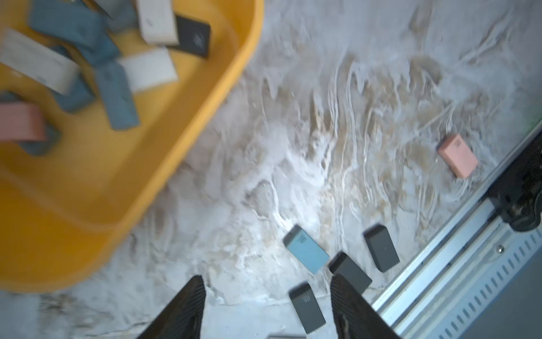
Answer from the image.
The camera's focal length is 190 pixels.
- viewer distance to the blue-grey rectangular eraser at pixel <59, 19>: 13.9 cm
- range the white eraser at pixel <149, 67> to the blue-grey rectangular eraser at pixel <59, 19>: 6.1 cm
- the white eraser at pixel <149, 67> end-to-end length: 3.9 cm
